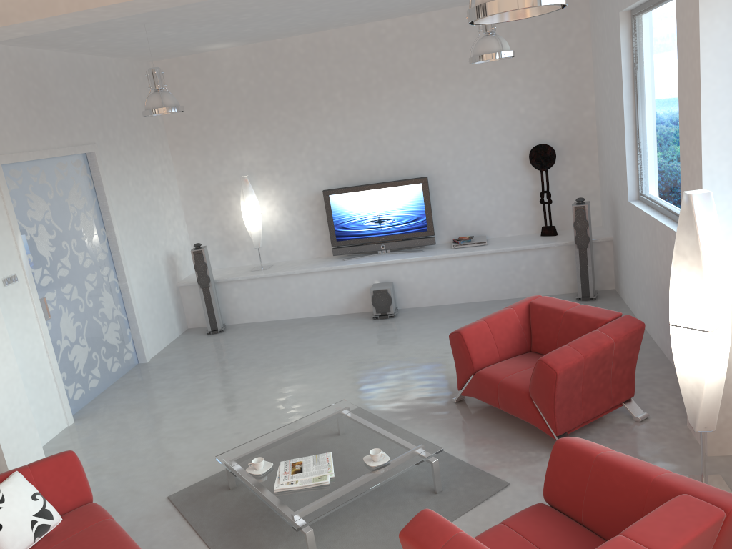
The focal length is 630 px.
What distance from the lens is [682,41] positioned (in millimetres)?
3729

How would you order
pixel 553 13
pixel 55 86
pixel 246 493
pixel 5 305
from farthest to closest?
1. pixel 553 13
2. pixel 55 86
3. pixel 5 305
4. pixel 246 493

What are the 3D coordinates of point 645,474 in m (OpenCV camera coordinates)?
(1.24, 0.89, 2.81)

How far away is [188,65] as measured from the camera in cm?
825

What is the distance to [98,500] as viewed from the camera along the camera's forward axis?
464 cm

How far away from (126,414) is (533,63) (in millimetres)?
5988

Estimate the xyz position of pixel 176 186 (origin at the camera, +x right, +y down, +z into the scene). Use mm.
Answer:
(-2590, -1200, 8684)

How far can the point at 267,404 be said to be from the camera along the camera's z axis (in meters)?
5.83

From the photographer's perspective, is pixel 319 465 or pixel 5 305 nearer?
pixel 319 465

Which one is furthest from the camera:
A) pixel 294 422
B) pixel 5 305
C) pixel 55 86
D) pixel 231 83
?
pixel 231 83

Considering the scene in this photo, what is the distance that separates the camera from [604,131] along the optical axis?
721 cm

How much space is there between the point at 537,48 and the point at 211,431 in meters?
5.65

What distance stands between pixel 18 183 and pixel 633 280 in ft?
19.9

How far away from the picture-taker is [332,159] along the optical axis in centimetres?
828

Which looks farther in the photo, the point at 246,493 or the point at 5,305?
the point at 5,305

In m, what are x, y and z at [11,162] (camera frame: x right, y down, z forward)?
(-3.14, -0.99, 5.62)

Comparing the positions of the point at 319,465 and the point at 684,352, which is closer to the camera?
the point at 684,352

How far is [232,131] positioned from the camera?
8.39 meters

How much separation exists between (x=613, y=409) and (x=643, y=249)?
6.59 ft

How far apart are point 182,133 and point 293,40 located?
1.95m

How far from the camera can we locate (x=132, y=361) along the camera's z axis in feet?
24.1

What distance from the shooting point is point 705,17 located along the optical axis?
3417 millimetres

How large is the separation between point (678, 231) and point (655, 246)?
2321 millimetres
